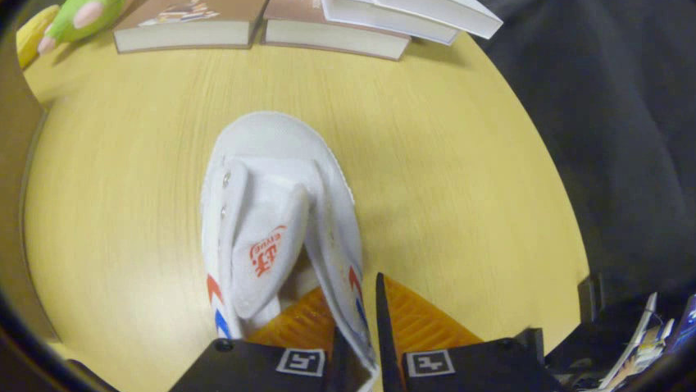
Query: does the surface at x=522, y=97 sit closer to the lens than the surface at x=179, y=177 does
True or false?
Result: False
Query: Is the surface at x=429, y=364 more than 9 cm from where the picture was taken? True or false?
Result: False
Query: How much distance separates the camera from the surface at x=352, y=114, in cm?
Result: Approximately 24.1 cm
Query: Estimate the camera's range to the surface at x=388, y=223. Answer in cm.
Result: Approximately 20.6 cm
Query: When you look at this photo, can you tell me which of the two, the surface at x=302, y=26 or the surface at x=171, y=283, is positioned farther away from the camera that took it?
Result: The surface at x=302, y=26
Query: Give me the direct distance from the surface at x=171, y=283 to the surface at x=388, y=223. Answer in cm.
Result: Approximately 16.9 cm
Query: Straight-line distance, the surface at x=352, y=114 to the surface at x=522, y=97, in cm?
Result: Approximately 83.2 cm
